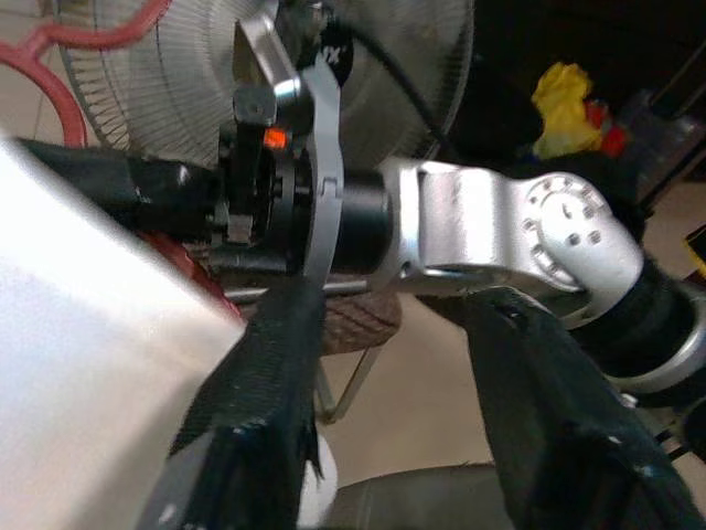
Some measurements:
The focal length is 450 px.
Depth estimate for point (374, 150), please. I need it in meters. A rough figure will do. 0.48
Depth estimate for point (526, 336), please. I need it in meters. A rough figure will do. 0.07
Depth estimate for point (482, 353), please. I need it in meters. A rough figure will do. 0.09
Depth estimate for point (317, 202), please. I need it in meters. A rough figure will do. 0.16
